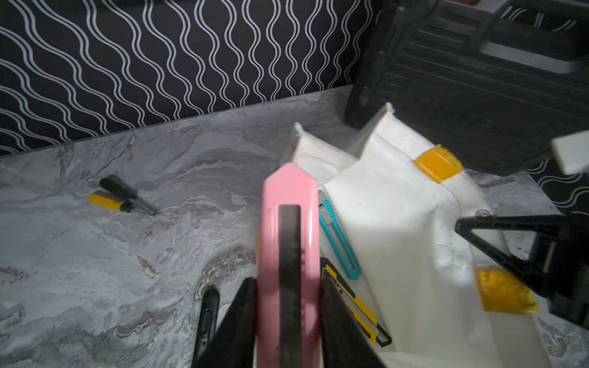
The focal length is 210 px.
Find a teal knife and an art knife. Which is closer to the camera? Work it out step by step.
Teal knife: pixel (340, 238), depth ≈ 38.3 cm
Art knife: pixel (290, 190), depth ≈ 9.2 cm
Depths: 9.2 < 38.3
Closer to the camera: art knife
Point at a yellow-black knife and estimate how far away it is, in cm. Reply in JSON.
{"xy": [356, 305], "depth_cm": 34.0}
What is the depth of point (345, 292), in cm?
34.1
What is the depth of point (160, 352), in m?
0.312
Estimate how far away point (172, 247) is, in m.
0.373
